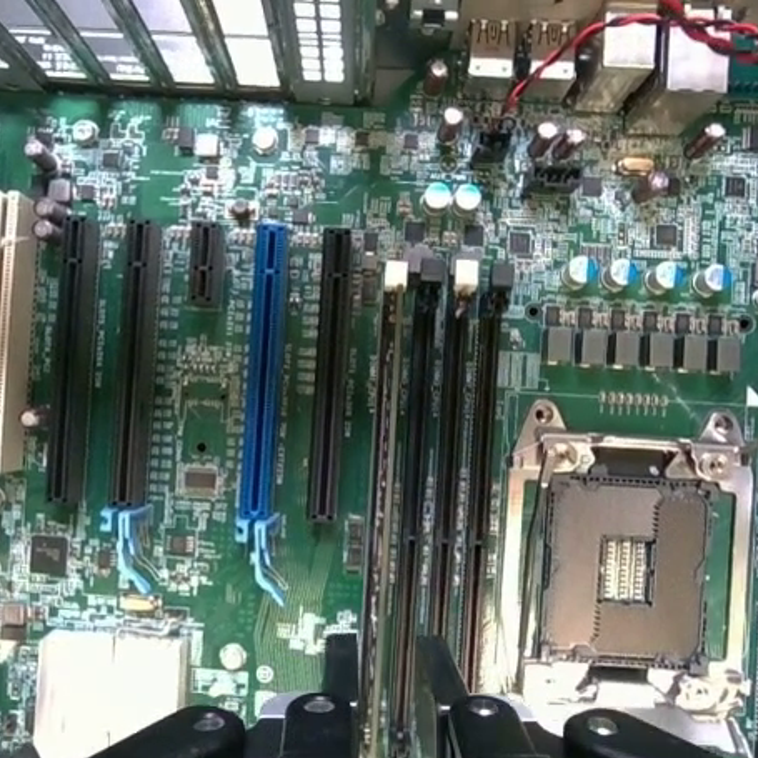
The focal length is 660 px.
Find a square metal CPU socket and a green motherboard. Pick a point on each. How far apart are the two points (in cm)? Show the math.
Square metal CPU socket: pixel (627, 540), depth ≈ 20.5 cm
Green motherboard: pixel (630, 362), depth ≈ 20.2 cm
Gap across the image ≈ 5.6 cm
Depth gap = 20.5 − 20.2 = 0.3 cm
Total distance = √(gap across the image² + depth gap²) = √(5.6² + 0.3²) = 5.6 cm
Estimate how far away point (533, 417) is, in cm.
20.7
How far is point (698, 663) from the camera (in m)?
0.203
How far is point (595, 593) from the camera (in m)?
0.205
